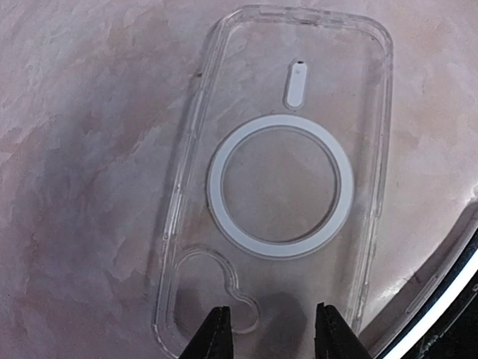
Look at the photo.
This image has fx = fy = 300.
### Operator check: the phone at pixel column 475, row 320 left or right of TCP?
right

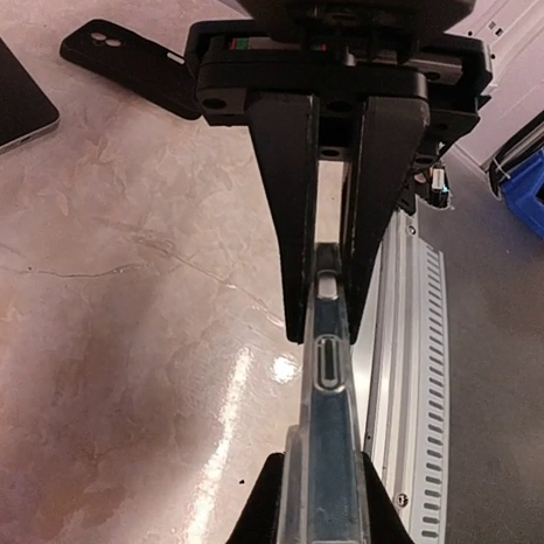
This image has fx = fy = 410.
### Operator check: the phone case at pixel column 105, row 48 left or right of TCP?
left

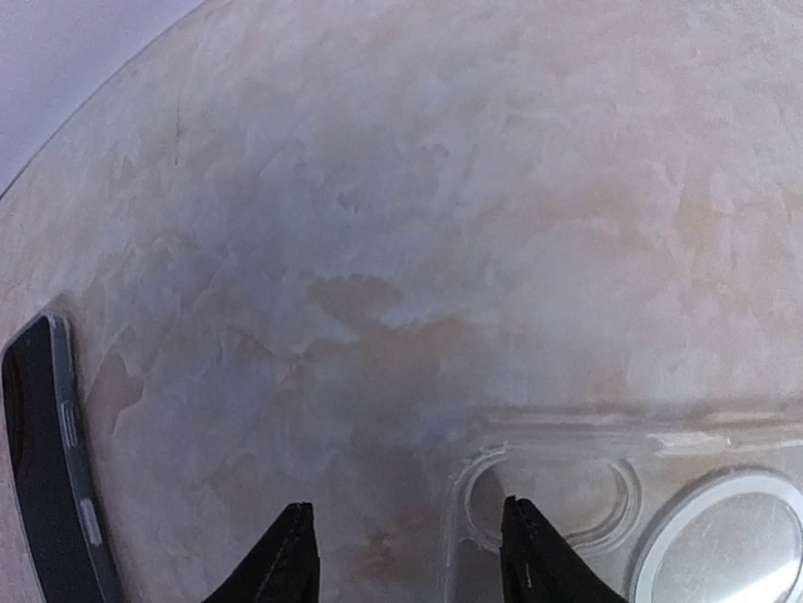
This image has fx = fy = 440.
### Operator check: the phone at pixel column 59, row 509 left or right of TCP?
left

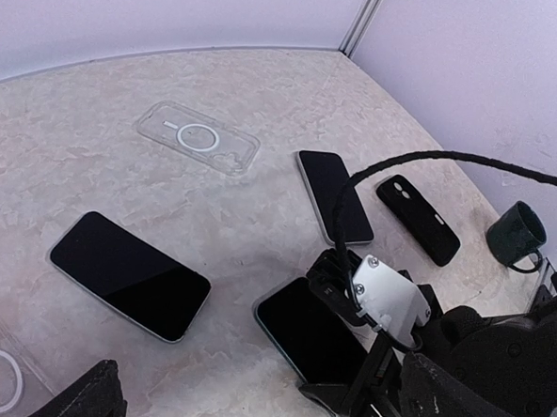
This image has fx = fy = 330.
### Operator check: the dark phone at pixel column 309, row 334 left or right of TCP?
right

